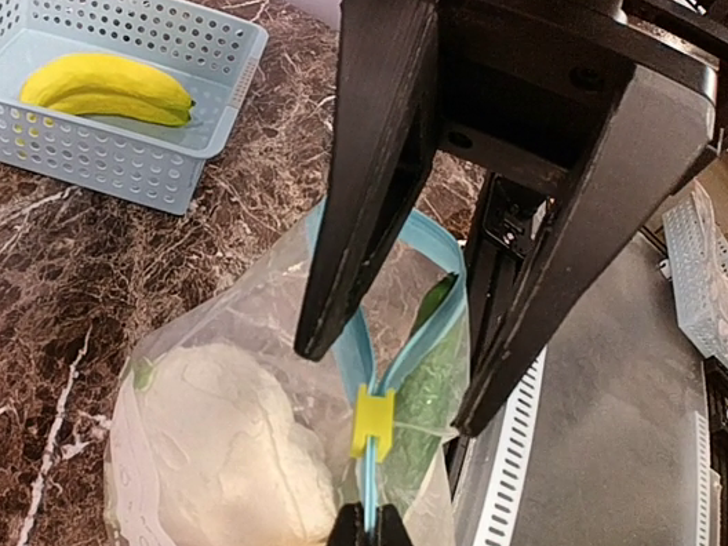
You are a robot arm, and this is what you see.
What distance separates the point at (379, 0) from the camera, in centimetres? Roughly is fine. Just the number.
8

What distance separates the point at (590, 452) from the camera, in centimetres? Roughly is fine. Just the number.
43

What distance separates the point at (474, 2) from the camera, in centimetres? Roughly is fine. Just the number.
8

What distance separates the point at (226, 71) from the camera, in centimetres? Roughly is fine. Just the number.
45

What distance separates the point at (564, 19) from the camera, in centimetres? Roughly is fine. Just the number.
8

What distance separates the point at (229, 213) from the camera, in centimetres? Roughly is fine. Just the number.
39

